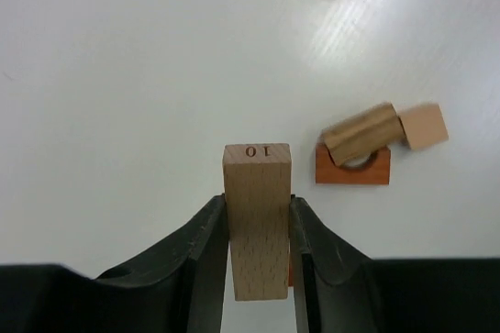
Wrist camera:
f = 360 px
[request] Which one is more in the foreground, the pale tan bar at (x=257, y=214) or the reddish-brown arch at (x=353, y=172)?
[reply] the pale tan bar
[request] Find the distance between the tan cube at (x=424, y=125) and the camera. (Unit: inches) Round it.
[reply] approximately 11 in
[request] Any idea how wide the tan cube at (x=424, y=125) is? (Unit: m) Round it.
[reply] approximately 0.03 m
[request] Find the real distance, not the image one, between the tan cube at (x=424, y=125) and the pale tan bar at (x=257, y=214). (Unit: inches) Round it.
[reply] approximately 7 in
